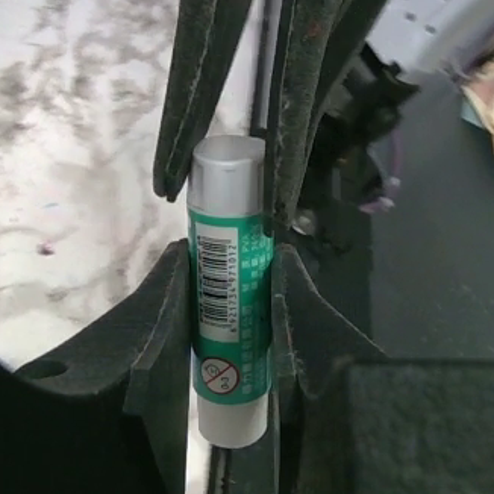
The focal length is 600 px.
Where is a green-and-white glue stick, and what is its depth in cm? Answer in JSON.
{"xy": [232, 250], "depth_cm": 12.6}
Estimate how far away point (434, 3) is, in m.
0.445
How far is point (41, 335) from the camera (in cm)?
37.6
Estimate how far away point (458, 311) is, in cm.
58.3
